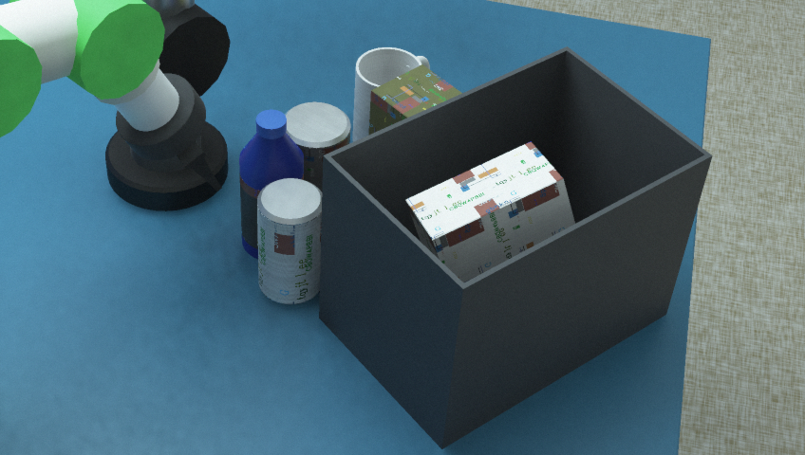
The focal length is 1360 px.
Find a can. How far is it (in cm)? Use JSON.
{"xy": [290, 241], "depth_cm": 132.4}
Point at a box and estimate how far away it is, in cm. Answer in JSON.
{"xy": [492, 211], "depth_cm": 120.9}
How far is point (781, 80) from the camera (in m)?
2.95
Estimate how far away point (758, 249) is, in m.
2.56
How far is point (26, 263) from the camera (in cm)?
141.2
